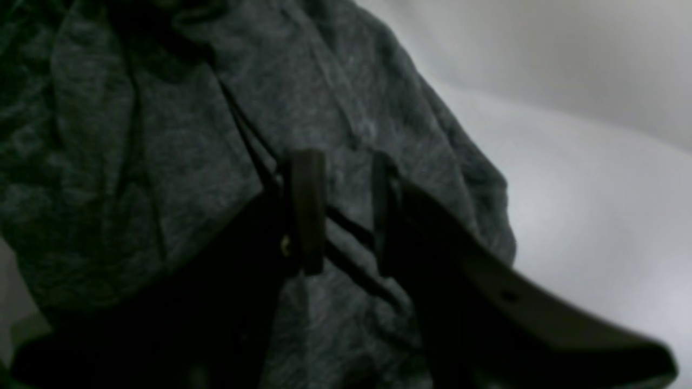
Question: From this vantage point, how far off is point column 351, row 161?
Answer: Depth: 14.0 cm.

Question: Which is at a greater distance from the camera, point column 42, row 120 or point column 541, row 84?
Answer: Point column 541, row 84, by depth.

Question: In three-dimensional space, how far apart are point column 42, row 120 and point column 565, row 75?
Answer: The distance is about 29.1 cm.

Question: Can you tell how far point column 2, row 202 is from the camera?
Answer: Around 12.7 cm.

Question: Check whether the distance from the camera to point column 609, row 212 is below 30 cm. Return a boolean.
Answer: True

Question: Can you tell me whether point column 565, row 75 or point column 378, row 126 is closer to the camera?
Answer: Pretty sure it's point column 378, row 126.

